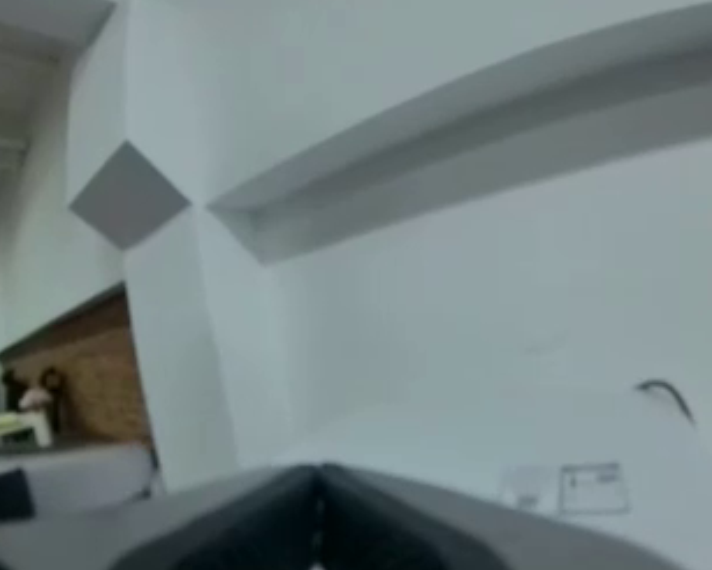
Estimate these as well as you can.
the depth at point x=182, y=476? 80.8 centimetres
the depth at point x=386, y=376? 72.9 centimetres
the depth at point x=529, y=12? 42.6 centimetres
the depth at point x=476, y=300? 64.2 centimetres
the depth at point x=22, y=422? 179.8 centimetres
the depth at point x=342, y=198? 77.4 centimetres
